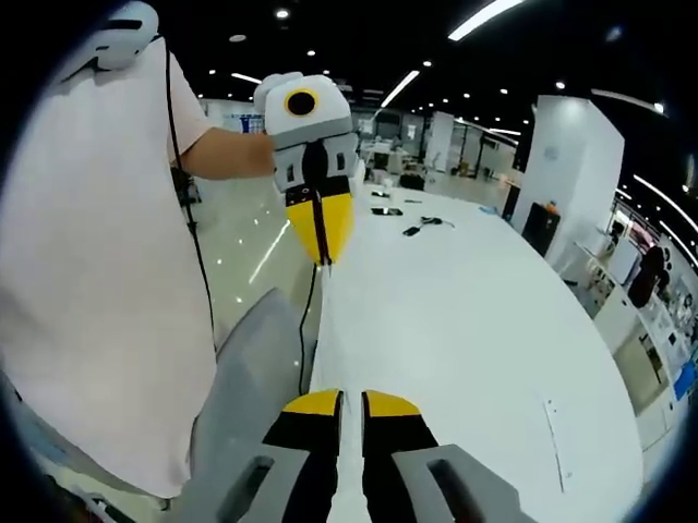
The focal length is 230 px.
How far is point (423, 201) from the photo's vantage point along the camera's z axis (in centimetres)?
145.0

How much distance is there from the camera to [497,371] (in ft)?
1.491

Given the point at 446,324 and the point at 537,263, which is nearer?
the point at 446,324

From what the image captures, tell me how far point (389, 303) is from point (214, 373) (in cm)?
48.0

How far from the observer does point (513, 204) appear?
2.727m

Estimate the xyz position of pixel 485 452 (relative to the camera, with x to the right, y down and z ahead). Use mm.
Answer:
(266, 340, 296)

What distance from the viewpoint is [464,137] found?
4789 millimetres

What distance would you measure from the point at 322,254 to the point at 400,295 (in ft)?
1.777

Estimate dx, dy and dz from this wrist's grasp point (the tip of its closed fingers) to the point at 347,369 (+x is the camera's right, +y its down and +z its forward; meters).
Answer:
(-0.017, 0.133, 0.327)

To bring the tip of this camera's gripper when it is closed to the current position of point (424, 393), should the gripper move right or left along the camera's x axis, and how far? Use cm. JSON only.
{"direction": "right", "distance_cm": 14.2}

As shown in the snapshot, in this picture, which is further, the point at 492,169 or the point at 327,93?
the point at 492,169

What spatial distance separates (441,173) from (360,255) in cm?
603.8

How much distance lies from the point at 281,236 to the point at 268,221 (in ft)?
1.720

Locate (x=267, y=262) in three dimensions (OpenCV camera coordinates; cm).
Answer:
(-89.5, -19.1, 239.4)

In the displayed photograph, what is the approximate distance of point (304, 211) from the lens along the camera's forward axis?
156mm

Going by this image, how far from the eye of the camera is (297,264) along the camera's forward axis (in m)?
2.411

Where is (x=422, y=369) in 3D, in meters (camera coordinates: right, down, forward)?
(0.159, 0.199, 0.462)

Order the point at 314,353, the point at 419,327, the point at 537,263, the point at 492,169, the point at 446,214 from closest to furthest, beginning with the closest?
1. the point at 314,353
2. the point at 419,327
3. the point at 537,263
4. the point at 446,214
5. the point at 492,169

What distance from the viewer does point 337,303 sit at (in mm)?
612

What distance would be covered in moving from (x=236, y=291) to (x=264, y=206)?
207.0 cm

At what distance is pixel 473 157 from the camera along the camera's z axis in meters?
4.984

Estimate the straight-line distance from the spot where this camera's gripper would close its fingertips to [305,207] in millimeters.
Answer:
119

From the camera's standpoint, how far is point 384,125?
5305 mm

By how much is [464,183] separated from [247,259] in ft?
18.281

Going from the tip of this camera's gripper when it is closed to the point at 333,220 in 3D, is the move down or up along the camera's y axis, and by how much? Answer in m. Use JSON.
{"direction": "up", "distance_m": 0.095}

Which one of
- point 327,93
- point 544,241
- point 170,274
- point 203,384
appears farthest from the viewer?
point 544,241
